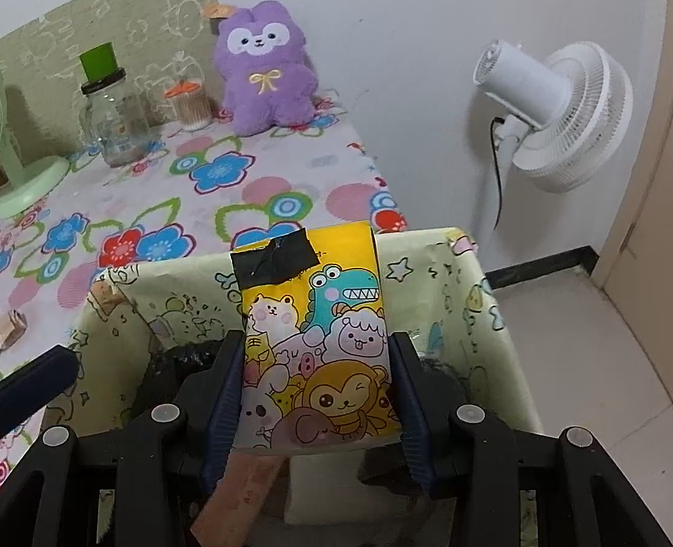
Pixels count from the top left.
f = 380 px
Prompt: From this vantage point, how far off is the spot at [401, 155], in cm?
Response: Approximately 73.5 cm.

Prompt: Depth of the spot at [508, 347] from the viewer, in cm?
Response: Roughly 13.0 cm.

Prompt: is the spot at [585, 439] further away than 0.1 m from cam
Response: No.

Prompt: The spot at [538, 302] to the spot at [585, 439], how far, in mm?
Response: roughly 1215 mm

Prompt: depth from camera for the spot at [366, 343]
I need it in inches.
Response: Looks like 4.1 in.

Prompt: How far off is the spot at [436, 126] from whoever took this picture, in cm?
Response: It's about 70.1 cm away.

